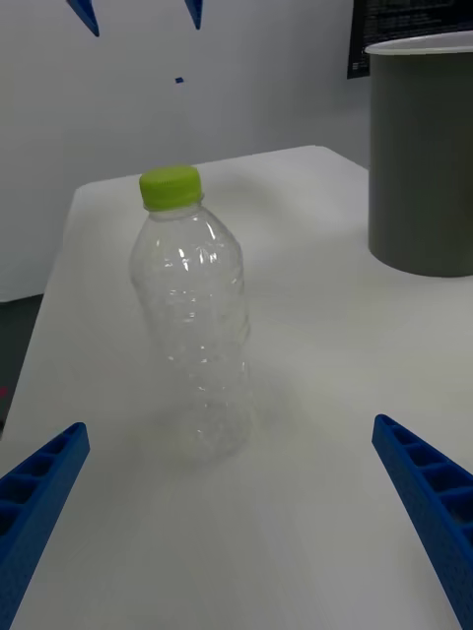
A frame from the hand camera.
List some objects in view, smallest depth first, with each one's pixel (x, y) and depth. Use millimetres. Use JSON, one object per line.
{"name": "clear plastic bottle", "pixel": [186, 269], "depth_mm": 202}
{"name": "gray trash bin", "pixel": [421, 210], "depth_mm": 415}
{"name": "black poster", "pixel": [373, 21], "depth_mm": 1307}

